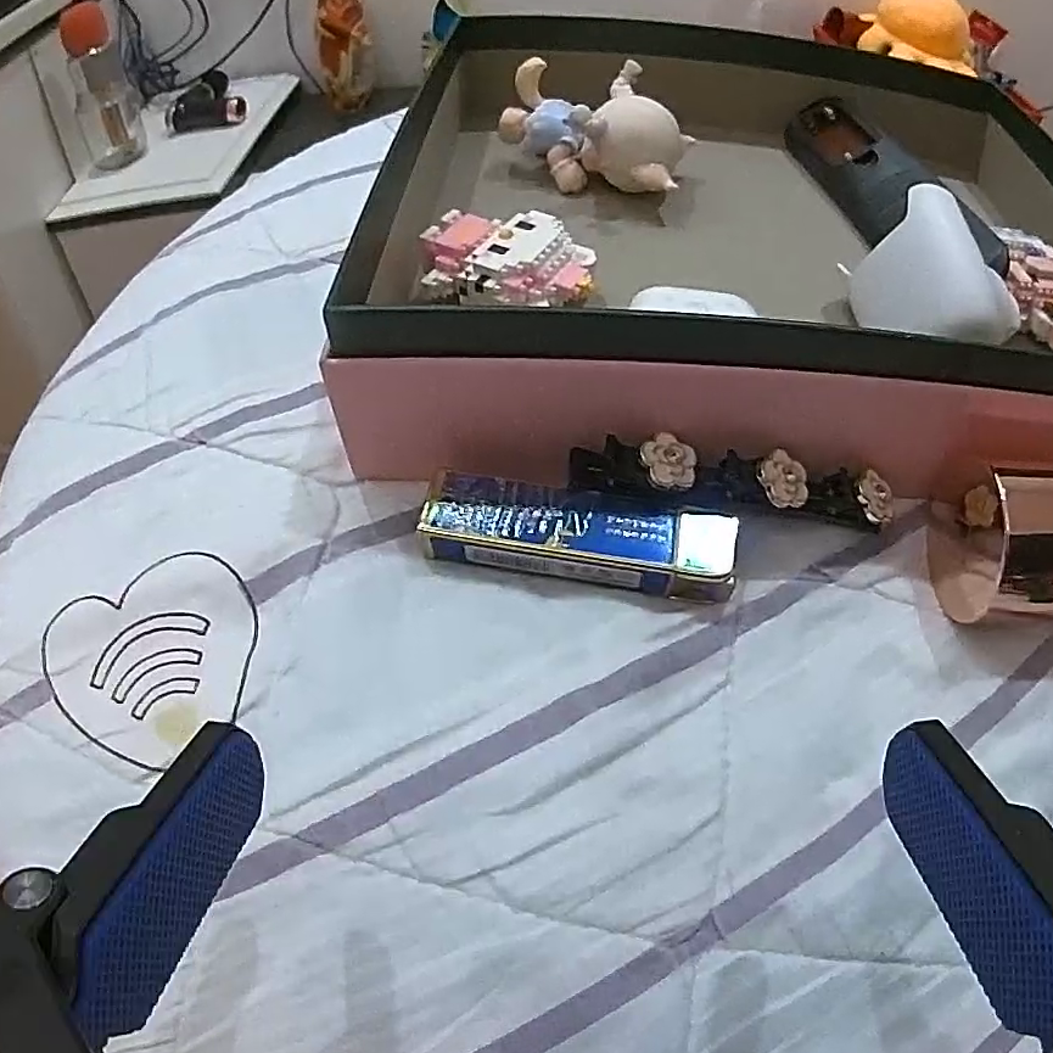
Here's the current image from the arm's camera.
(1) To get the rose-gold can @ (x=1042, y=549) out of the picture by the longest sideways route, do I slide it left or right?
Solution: left
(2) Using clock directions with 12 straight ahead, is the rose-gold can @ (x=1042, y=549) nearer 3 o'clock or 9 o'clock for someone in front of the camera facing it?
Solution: 9 o'clock
